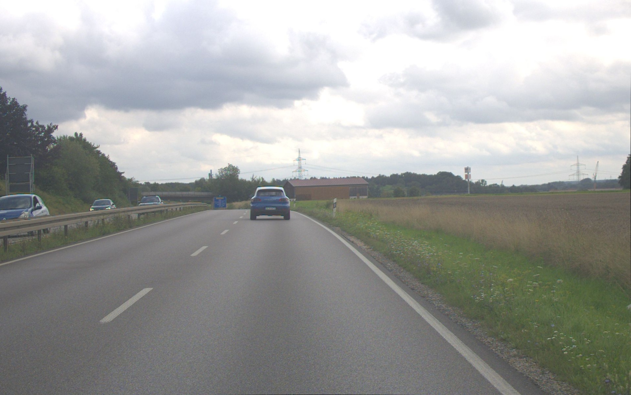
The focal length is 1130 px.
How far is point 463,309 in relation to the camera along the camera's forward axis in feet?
45.6

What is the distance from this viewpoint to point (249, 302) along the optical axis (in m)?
14.6

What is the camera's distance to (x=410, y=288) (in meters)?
16.4

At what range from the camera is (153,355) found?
10111 millimetres

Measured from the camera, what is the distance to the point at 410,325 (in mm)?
12341

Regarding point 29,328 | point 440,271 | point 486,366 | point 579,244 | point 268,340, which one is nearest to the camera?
point 486,366

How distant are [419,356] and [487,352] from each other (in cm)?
77

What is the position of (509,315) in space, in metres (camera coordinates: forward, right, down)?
(12.47, 2.17, 1.34)

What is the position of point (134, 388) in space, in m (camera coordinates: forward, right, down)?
(8.45, -1.34, 1.45)

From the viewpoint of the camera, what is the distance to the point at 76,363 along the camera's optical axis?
31.8 feet

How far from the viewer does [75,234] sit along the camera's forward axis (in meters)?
32.7

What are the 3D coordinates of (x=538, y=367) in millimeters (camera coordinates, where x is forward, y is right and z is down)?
(9635, 1922, 1475)

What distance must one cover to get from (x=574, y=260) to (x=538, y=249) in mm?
3084

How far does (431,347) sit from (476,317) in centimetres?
240

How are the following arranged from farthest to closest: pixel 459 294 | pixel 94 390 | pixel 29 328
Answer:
pixel 459 294
pixel 29 328
pixel 94 390

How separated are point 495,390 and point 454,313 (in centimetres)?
498

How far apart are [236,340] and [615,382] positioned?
168 inches

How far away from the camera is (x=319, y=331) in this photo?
11.7m

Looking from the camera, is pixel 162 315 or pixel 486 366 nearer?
pixel 486 366

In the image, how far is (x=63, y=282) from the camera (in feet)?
58.4

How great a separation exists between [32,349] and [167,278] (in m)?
7.72

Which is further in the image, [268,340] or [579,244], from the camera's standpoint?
[579,244]

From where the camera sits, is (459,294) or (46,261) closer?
(459,294)
